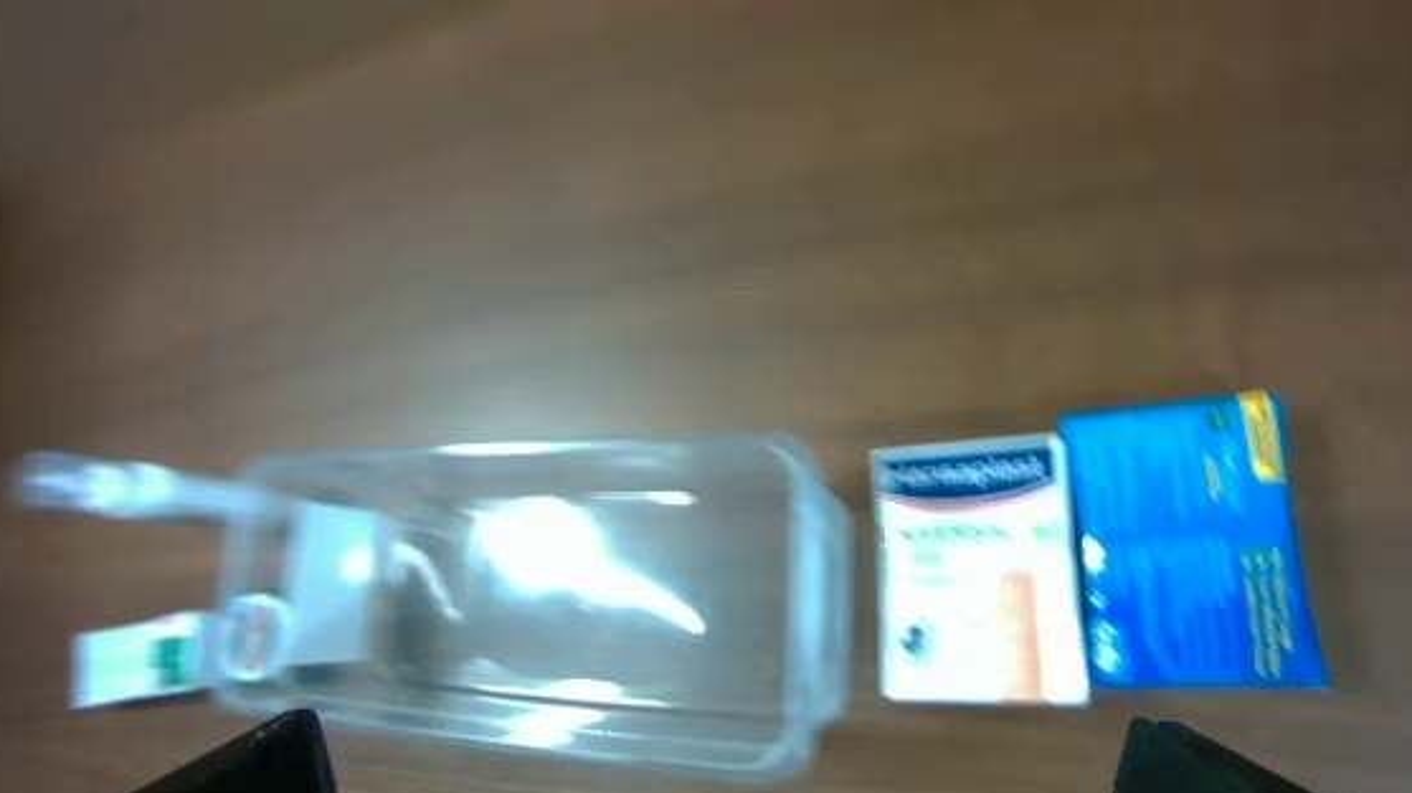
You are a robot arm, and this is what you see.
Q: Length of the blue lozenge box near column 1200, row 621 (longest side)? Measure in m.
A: 0.111 m.
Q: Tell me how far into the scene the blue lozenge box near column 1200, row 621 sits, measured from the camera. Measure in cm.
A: 31.4 cm.
